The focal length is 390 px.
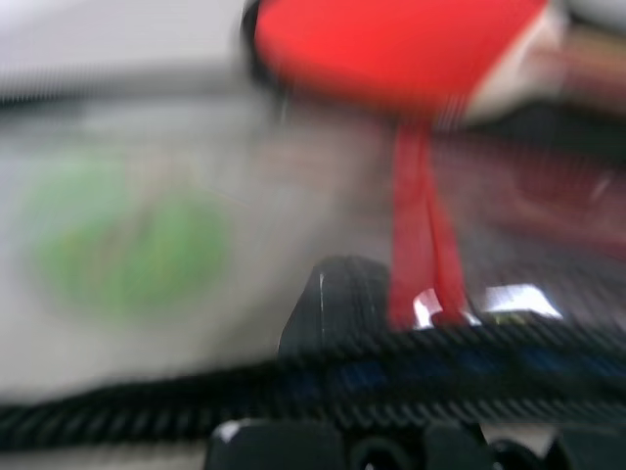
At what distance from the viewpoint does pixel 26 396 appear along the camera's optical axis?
124mm

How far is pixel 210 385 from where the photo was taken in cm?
8.7

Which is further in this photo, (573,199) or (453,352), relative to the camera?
(573,199)

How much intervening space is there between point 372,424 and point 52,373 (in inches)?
4.50

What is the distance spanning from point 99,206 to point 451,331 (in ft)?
0.519

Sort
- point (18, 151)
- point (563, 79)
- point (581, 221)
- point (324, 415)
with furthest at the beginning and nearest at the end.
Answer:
point (18, 151), point (563, 79), point (581, 221), point (324, 415)

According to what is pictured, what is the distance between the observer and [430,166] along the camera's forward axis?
0.440 ft

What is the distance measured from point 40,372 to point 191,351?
51mm

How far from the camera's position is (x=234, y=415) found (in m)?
0.077

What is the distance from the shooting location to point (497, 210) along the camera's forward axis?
0.407ft

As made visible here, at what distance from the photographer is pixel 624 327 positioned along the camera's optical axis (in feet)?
0.317

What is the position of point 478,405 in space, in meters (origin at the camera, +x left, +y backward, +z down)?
(-0.036, -0.083, 0.037)

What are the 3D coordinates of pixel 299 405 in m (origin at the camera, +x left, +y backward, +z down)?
(0.003, -0.081, 0.036)

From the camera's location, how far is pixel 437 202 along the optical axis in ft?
0.413

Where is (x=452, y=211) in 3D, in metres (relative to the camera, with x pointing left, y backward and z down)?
(-0.045, -0.124, -0.008)

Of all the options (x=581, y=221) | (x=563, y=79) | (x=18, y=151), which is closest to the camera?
(x=581, y=221)

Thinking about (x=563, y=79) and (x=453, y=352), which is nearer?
(x=453, y=352)

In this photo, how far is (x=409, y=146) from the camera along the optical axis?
0.459 ft

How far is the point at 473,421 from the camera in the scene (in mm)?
80

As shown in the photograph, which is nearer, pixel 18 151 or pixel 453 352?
pixel 453 352

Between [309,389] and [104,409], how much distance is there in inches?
1.80
